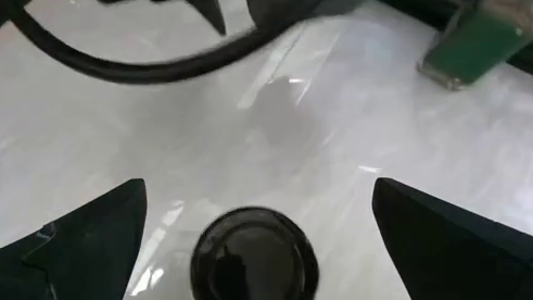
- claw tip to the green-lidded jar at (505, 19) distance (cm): 22.4
